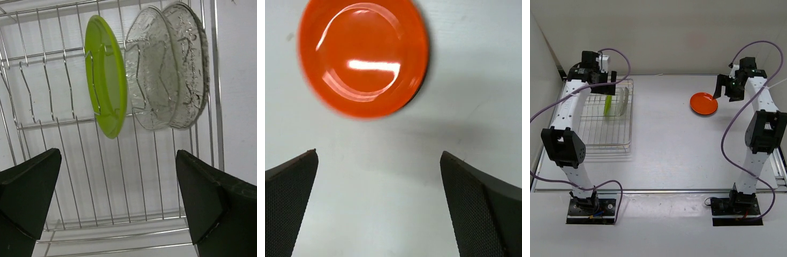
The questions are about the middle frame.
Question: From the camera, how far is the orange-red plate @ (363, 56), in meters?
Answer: 0.251 m

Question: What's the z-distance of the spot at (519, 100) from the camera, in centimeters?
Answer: 23.3 cm

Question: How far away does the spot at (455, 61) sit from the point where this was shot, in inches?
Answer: 9.3 in

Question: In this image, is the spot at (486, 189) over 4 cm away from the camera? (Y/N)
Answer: Y

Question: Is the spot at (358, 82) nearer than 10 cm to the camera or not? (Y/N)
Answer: N

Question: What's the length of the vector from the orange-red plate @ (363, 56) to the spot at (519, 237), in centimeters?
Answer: 23.5 cm

